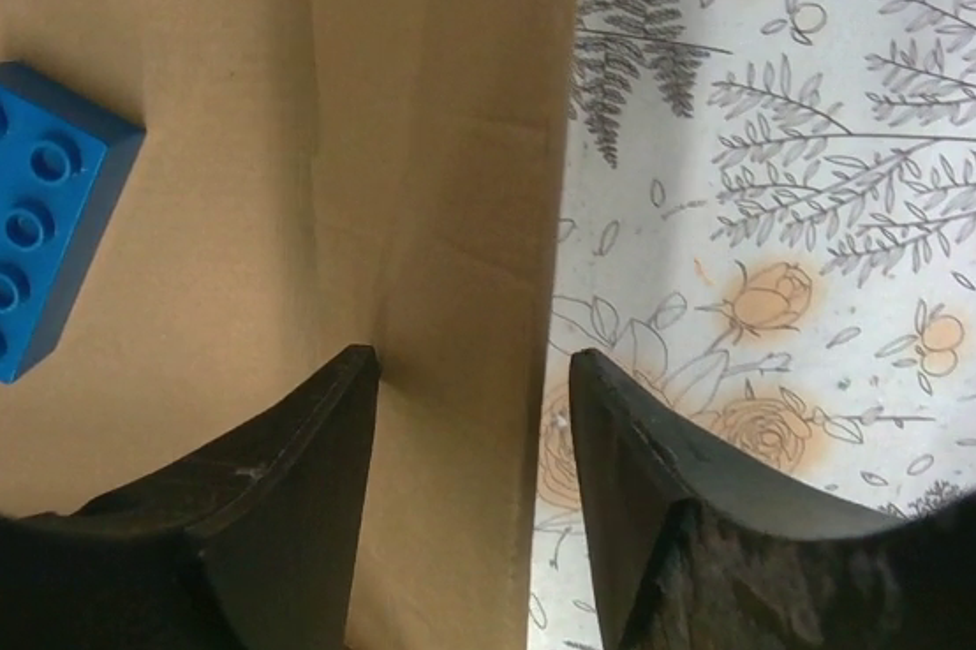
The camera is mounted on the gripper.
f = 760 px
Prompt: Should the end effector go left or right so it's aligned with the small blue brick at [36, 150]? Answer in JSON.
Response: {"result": "left"}

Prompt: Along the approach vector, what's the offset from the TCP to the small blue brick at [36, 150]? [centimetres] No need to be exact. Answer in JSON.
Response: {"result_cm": 3}

